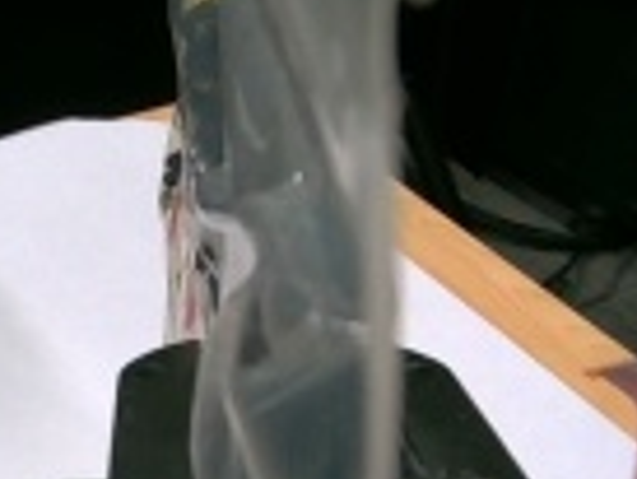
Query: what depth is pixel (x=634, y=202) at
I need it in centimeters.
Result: 181.2 centimeters
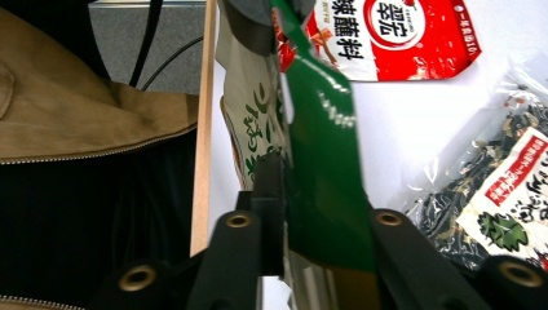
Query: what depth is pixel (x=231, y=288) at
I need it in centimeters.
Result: 5.3 centimeters
